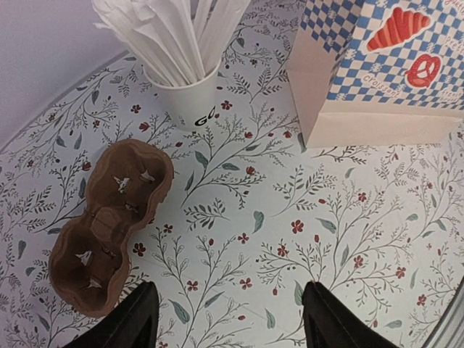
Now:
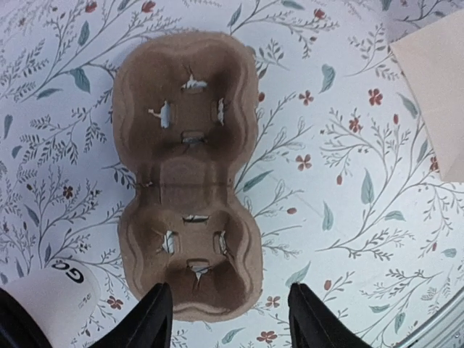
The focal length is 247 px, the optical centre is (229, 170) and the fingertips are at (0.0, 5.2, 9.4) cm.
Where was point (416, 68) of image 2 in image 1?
[329, 195]
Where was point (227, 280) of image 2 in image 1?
out of view
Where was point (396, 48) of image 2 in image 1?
[312, 183]
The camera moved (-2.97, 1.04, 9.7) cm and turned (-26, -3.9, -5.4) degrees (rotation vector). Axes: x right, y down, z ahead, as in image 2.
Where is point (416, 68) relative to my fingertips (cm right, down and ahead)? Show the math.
In image 1: (329, 195)
Lens distortion: too large to triangulate
Depth ≈ 17.6 cm
Right of the camera ≈ 17.9 cm
Down from the camera ≈ -9.8 cm
From the fingertips = (right, down, depth) - fingertips = (17.9, -9.8, 17.6) - (0.0, 5.2, 9.4) = (17.9, -15.0, 8.2) cm
Between the fingers? no
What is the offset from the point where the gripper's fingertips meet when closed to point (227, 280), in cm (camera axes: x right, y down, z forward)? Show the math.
In image 1: out of view, so can't triangulate
Depth ≈ 19.2 cm
Right of the camera ≈ -0.2 cm
Down from the camera ≈ 9.2 cm
From the fingertips = (right, down, depth) - fingertips = (-0.2, 9.2, 19.2) - (0.0, 5.2, 9.4) = (-0.2, 4.0, 9.8) cm
Between the fingers? no
